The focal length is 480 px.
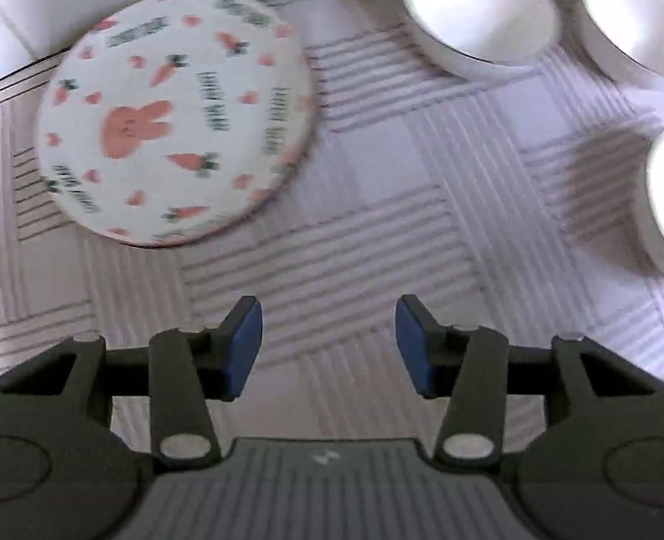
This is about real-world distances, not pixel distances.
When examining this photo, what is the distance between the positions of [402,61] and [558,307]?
225 mm

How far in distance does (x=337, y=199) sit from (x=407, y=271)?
0.227ft

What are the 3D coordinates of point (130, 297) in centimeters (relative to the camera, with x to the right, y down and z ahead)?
(-14.0, 2.2, 31.7)

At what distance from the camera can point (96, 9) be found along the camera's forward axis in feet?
1.128

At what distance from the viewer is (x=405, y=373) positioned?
0.306 metres

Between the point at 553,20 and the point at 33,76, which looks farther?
the point at 33,76

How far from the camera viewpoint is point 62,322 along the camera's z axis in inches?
12.31

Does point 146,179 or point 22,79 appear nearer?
point 146,179

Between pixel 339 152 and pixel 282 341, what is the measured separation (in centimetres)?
13.9

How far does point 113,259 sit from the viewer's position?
0.323 m

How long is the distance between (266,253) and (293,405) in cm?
10.2

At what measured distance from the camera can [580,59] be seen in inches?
14.28

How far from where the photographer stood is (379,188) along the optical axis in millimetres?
334

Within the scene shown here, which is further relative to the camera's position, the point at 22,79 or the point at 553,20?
the point at 22,79

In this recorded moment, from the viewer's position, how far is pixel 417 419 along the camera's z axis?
0.299 metres

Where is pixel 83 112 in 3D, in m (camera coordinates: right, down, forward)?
(-0.189, -0.113, 0.316)

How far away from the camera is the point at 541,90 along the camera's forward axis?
354mm

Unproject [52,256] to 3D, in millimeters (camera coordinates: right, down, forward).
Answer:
(-211, -4, 323)

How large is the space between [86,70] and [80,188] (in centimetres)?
10.0

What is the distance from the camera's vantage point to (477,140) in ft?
1.124

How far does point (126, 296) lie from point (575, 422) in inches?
12.20
